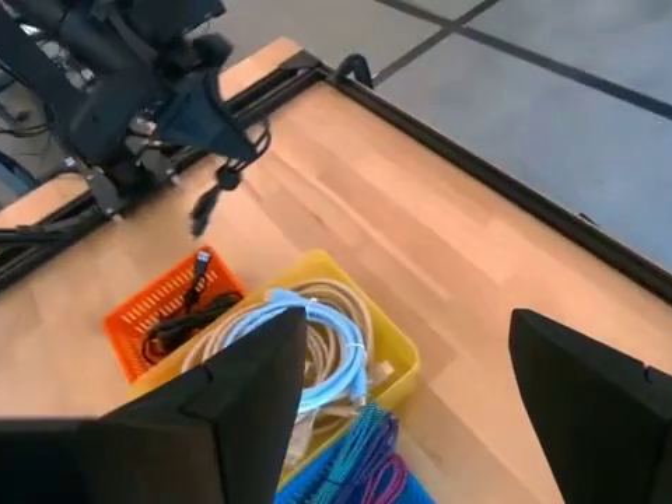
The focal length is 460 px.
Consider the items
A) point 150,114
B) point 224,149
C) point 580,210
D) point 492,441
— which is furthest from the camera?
point 580,210

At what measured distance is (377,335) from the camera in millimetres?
476

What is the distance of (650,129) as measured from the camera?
1.59m

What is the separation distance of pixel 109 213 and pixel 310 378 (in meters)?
0.47

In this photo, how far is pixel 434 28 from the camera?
2313 mm

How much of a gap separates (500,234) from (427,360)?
0.18m

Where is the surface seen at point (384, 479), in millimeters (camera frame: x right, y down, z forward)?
(43, 198, 393)

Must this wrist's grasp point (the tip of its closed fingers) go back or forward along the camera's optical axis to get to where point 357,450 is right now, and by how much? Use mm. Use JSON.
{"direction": "forward", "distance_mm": 283}

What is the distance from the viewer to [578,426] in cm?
7.5

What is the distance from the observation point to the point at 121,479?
0.04 meters

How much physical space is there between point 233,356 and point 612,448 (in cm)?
6.2

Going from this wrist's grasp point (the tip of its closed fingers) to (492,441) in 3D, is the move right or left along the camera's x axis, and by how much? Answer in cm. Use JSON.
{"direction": "right", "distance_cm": 13.1}

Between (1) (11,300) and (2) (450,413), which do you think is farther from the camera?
(1) (11,300)

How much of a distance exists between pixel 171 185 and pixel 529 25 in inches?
81.63

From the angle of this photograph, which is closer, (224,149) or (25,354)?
(224,149)

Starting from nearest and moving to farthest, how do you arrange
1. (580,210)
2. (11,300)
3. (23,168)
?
1. (11,300)
2. (580,210)
3. (23,168)

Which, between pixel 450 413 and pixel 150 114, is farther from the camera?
pixel 450 413

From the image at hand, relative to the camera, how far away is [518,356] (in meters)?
0.10

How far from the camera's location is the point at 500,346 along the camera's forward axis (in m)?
0.47

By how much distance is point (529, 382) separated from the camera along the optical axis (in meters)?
0.09

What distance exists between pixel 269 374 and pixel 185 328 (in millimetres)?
499

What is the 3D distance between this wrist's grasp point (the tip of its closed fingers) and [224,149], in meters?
0.32

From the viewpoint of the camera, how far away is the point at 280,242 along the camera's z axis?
63.3cm

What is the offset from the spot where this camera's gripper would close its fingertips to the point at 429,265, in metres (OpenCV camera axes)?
(0.096, -0.002, 0.442)

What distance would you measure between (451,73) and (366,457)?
2021 millimetres

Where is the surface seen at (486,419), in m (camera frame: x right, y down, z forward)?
(0.148, 0.164, 0.436)

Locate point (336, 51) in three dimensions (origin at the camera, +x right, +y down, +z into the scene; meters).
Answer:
(0.007, -1.067, 2.406)
